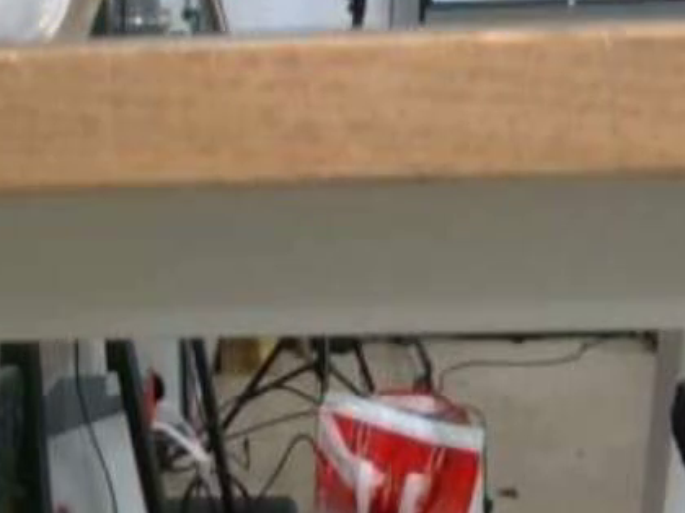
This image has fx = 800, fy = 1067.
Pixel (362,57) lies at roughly 14 cm from the camera.
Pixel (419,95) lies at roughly 14 cm from the camera.
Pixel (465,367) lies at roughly 273 cm from the camera.
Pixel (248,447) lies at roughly 204 cm from the camera.
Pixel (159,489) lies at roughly 100 cm from the camera.
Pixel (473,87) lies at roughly 14 cm from the camera.
